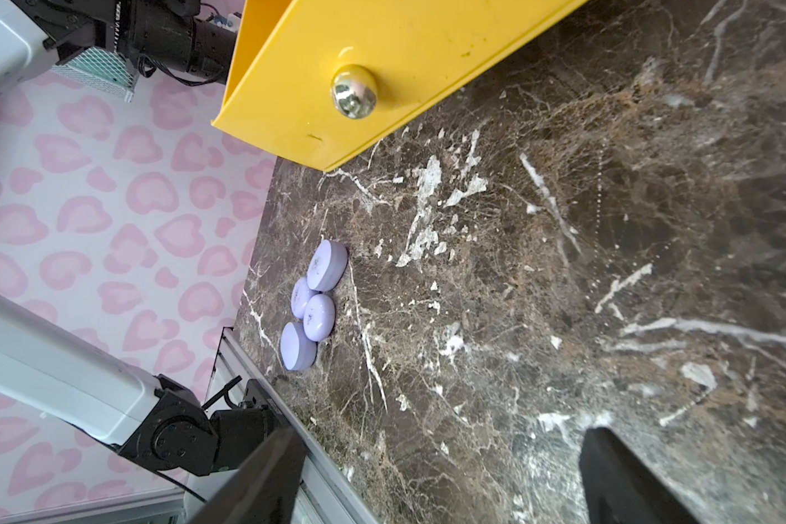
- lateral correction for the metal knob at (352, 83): Left by 0.039 metres
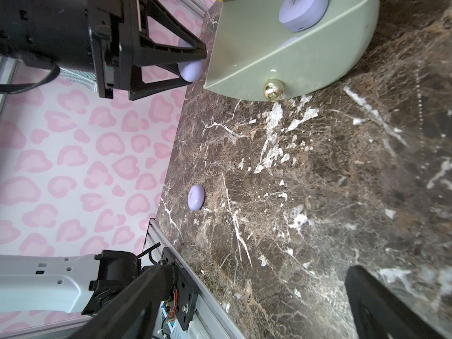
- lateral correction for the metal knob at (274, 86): Right by 0.022 metres
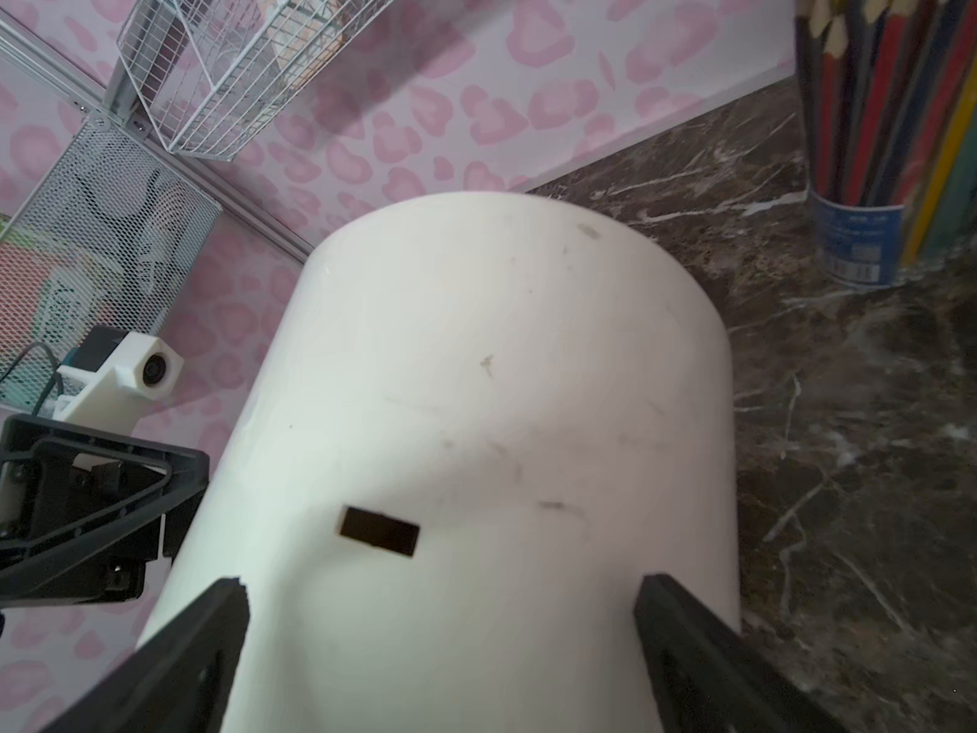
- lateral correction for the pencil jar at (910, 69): Right by 0.178 metres
